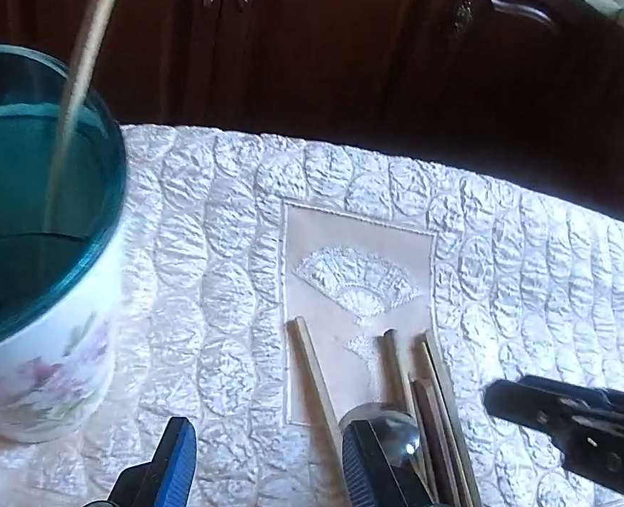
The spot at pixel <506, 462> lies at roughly 8.6 inches from the camera.
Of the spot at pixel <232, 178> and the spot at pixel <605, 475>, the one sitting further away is the spot at pixel <232, 178>.
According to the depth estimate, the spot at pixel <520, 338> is 11.3 inches from the camera.
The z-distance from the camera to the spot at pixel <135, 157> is 9.6 inches.
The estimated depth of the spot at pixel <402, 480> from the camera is 3.4 inches.
